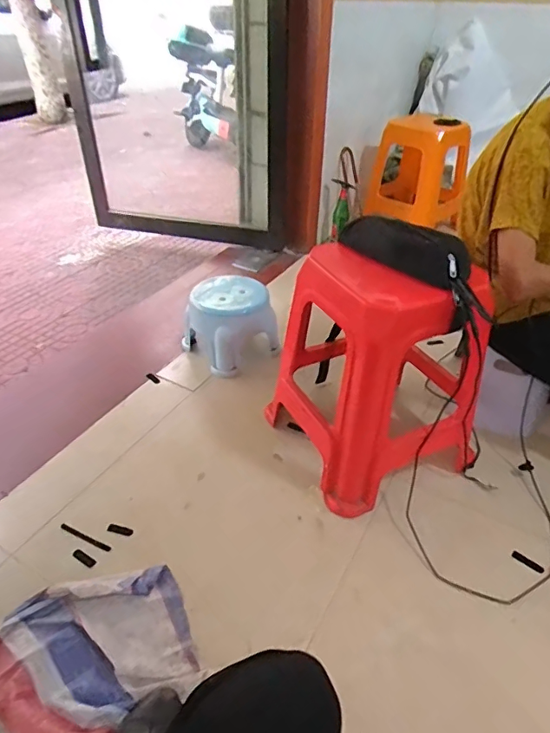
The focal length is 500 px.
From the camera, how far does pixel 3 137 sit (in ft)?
6.897

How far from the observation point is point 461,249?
92.2 cm

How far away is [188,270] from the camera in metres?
1.880

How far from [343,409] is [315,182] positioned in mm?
1275

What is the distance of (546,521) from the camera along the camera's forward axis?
1050 millimetres

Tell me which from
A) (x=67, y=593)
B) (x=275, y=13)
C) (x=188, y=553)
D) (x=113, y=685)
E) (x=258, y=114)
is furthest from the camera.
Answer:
(x=258, y=114)

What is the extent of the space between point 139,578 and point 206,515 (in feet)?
0.616

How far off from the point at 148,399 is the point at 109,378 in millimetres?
156

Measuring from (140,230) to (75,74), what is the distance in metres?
0.706

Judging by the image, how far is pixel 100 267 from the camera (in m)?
1.886

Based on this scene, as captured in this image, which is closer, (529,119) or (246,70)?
(529,119)

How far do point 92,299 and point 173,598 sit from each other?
3.767 feet

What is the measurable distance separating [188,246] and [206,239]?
0.088 m

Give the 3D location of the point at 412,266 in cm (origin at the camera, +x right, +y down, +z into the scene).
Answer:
(27.0, -19.6, 97.2)

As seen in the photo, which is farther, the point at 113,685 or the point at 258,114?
the point at 258,114

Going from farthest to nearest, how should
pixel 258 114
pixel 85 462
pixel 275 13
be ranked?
pixel 258 114 → pixel 275 13 → pixel 85 462

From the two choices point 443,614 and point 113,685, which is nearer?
point 113,685

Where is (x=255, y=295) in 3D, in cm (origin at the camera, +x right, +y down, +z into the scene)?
(-5.5, -20.0, 138.9)

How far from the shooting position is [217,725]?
419 millimetres

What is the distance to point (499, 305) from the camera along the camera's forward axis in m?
1.096

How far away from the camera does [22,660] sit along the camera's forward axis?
30.70 inches

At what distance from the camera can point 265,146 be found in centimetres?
187.9

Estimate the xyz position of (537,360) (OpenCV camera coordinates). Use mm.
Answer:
(624, -15, 1179)
